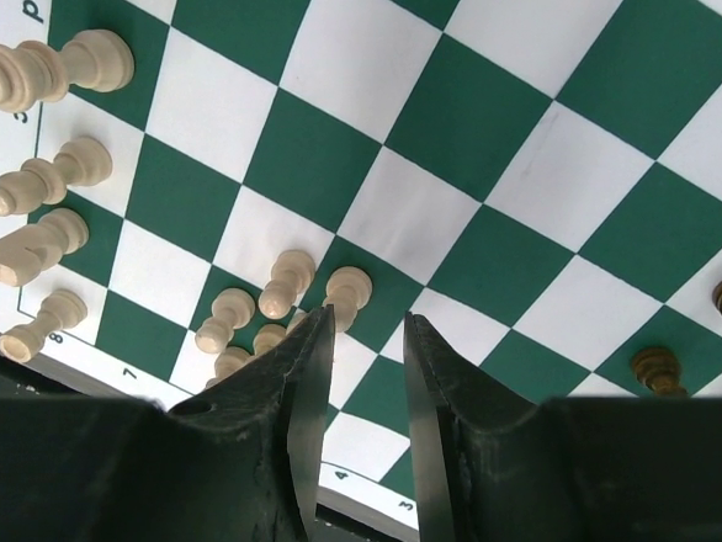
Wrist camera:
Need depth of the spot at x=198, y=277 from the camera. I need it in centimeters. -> I'd estimate 19.2 centimeters.
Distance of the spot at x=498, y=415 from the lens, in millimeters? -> Somewhere near 72 millimeters.
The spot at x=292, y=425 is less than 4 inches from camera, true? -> Yes
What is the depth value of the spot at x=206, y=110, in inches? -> The camera is 6.2 inches from the spot at x=206, y=110.
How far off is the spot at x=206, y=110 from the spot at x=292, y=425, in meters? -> I get 0.116 meters.
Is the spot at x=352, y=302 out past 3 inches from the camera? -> Yes
